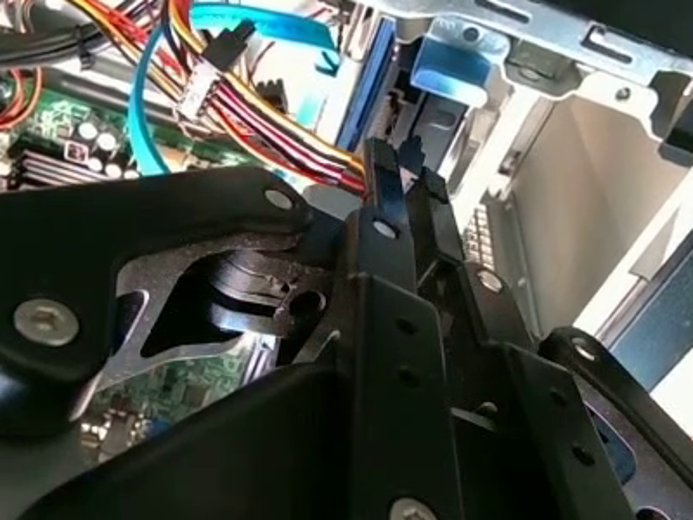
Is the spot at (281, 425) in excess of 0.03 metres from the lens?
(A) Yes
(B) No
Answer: A
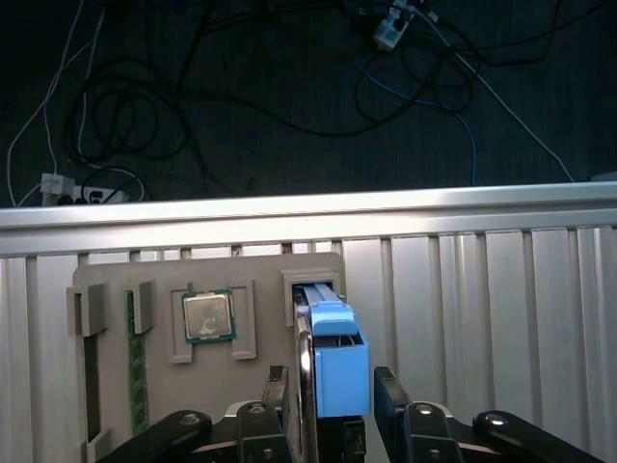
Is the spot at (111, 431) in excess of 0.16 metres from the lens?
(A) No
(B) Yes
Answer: B
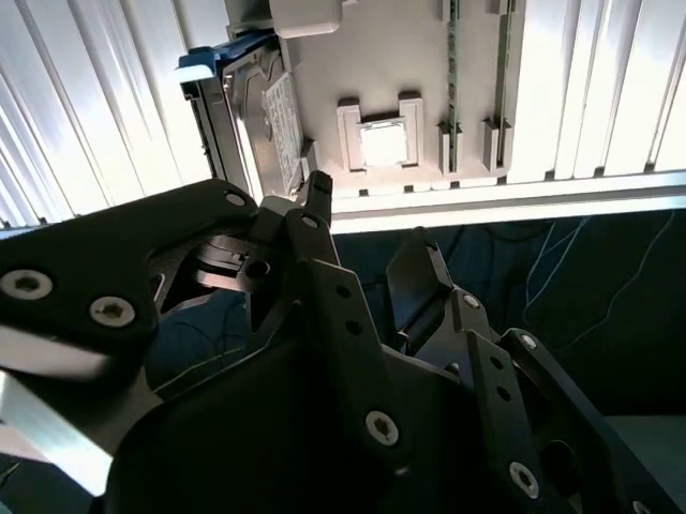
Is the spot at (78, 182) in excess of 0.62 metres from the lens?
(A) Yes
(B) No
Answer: B
